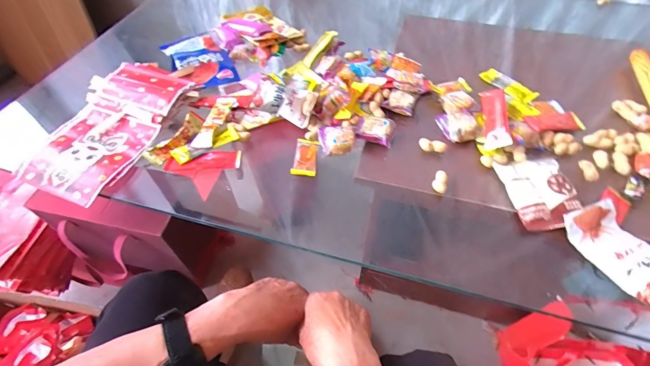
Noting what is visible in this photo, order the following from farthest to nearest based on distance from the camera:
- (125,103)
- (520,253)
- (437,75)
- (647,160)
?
1. (437,75)
2. (520,253)
3. (125,103)
4. (647,160)

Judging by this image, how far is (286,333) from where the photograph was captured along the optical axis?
1.221ft

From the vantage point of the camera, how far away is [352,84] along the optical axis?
575 millimetres

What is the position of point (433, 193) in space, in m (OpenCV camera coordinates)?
(0.153, 0.015, 0.466)

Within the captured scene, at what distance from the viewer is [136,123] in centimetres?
58.9

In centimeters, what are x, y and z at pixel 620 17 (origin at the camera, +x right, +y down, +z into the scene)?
(69.1, -38.6, 78.7)

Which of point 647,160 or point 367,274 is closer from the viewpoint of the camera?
point 647,160

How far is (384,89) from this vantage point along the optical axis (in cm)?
57.0

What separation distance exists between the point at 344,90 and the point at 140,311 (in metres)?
0.411

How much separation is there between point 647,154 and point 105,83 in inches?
35.82

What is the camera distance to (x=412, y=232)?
794 millimetres

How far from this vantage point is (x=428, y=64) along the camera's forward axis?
1034 millimetres

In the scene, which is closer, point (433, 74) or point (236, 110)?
point (236, 110)

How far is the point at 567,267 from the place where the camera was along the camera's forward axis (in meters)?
0.729

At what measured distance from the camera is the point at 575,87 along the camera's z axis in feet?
3.087

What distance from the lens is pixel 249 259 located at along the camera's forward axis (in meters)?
0.971

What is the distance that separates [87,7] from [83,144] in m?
1.113

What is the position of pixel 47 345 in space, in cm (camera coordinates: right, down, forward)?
(-39.6, 23.3, 47.0)

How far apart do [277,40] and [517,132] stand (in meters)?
0.475

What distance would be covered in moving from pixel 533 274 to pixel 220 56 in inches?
32.90

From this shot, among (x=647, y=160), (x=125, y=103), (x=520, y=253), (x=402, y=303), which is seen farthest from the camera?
(x=402, y=303)

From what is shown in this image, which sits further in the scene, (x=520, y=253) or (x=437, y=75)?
(x=437, y=75)

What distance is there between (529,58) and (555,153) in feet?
1.850
